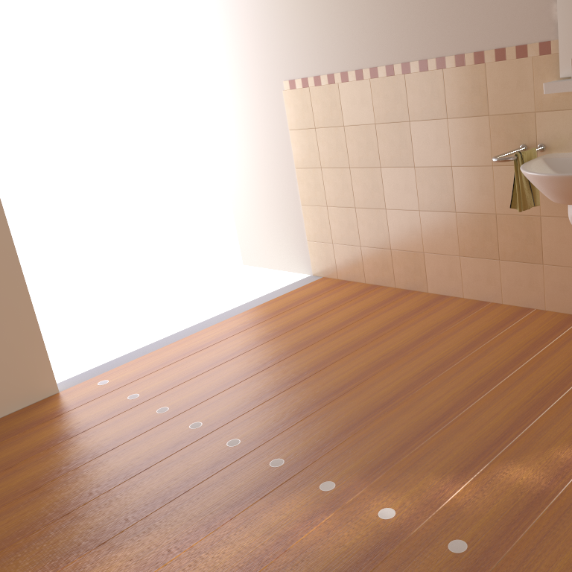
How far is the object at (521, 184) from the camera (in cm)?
326.9
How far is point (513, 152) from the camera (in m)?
3.251
